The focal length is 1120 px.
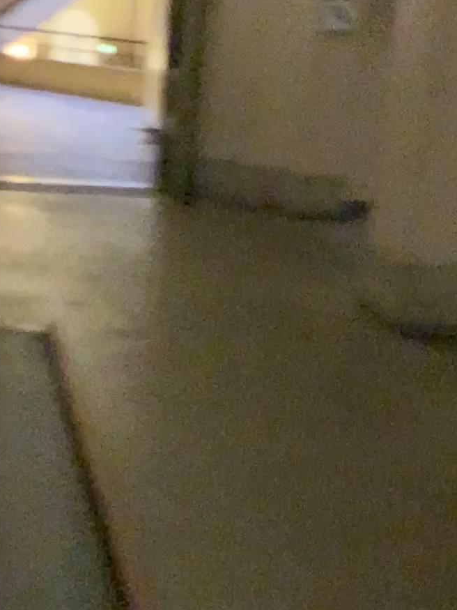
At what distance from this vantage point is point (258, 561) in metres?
3.13

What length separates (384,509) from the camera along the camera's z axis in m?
3.54

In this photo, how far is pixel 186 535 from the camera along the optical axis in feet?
10.6

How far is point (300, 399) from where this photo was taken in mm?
4478

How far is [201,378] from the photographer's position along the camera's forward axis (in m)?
4.60

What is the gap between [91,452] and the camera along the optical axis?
358cm
